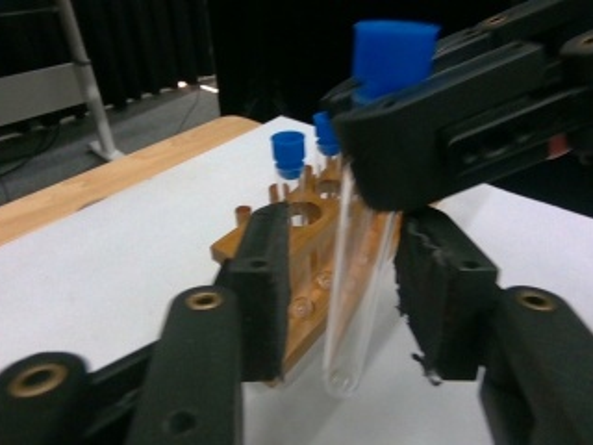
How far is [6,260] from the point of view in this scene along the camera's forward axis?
306 millimetres

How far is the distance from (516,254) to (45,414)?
327 mm

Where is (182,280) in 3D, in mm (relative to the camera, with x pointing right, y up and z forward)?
(-81, -42, 288)

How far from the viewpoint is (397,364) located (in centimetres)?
23.3

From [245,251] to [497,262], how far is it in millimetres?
273

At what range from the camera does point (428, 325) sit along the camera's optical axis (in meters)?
0.079

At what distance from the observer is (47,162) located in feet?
5.586

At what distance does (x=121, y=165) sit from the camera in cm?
46.1

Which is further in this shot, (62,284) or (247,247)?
(62,284)

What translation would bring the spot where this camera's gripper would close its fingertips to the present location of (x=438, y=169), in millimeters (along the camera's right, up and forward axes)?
(16, 19, -31)

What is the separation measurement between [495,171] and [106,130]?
5.863ft

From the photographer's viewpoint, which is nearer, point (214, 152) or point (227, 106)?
point (214, 152)

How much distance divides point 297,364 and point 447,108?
0.645ft

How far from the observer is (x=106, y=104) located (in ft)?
6.920

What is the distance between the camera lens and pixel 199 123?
6.622 ft

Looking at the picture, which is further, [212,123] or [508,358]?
[212,123]

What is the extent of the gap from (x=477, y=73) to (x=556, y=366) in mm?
49

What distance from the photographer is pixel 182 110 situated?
2.155 m

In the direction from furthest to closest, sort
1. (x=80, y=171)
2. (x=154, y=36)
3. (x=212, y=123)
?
(x=154, y=36)
(x=80, y=171)
(x=212, y=123)

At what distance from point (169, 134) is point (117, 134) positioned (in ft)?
0.798

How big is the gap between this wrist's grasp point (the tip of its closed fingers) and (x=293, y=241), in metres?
0.078

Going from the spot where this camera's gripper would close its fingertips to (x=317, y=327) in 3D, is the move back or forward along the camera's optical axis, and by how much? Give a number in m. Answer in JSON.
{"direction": "forward", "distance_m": 0.128}

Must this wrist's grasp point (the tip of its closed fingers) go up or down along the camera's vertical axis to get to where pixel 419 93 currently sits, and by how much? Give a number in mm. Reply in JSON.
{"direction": "up", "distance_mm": 33}

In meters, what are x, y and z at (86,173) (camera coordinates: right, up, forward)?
(-0.232, 0.054, 0.449)

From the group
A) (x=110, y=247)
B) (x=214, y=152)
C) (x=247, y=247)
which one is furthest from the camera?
(x=214, y=152)

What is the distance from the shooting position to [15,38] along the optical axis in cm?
165.2

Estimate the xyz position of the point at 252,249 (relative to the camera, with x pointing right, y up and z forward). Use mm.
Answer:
(-9, -6, 84)
